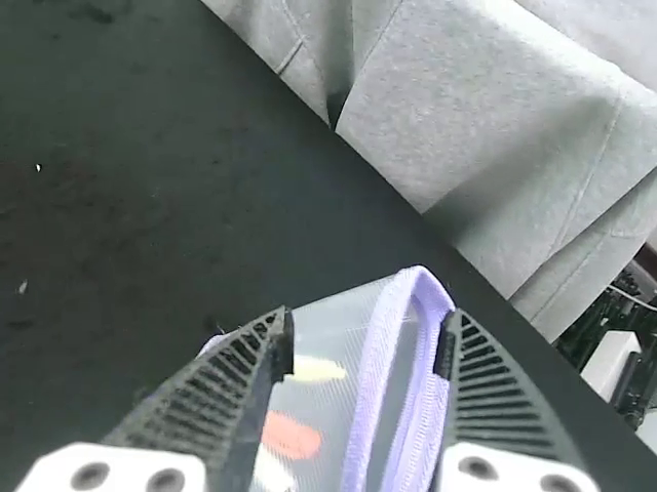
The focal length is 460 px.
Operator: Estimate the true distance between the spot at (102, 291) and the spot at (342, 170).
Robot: Somewhere around 263 mm.
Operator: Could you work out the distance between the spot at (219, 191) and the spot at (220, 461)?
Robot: Around 387 mm.
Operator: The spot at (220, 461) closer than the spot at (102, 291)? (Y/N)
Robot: Y
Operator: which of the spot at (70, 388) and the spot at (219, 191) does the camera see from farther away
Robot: Looks like the spot at (219, 191).
